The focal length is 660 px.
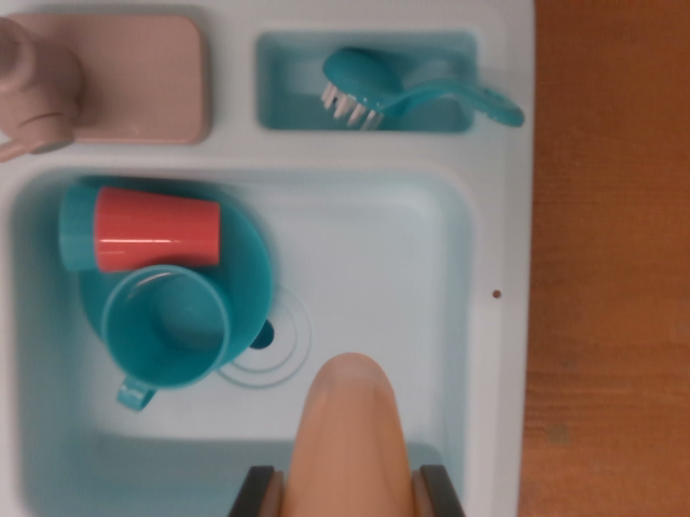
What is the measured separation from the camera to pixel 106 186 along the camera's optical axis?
309mm

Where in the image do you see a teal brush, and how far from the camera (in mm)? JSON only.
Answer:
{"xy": [415, 92], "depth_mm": 272}

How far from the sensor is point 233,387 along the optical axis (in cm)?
35.4

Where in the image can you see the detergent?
[350,425]

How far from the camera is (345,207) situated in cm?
34.2

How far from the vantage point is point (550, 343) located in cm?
38.7

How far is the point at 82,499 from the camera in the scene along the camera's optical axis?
32.9 centimetres

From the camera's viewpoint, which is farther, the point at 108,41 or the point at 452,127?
the point at 452,127

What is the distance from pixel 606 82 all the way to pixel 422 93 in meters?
0.148

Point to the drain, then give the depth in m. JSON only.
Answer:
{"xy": [272, 350], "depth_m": 0.352}

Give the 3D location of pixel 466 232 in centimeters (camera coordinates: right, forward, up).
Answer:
(5.2, 29.3, 1.5)

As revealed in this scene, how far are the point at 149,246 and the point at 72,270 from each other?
0.187ft

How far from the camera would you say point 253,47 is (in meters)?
0.274

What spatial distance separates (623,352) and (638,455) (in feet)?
0.211

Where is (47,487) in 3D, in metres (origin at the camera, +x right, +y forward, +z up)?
(-0.144, 0.318, -0.106)

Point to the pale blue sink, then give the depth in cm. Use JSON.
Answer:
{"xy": [377, 248], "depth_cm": 34.5}

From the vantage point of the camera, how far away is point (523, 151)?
10.93 inches

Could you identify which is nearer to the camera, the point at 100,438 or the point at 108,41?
the point at 108,41

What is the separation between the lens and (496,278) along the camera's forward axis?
286 mm

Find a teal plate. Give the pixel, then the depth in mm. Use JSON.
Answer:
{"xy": [250, 259], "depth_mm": 337}

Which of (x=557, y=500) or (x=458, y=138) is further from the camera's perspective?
(x=557, y=500)

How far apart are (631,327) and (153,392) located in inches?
10.55

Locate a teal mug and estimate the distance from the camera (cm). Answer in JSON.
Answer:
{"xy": [167, 323], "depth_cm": 34.5}
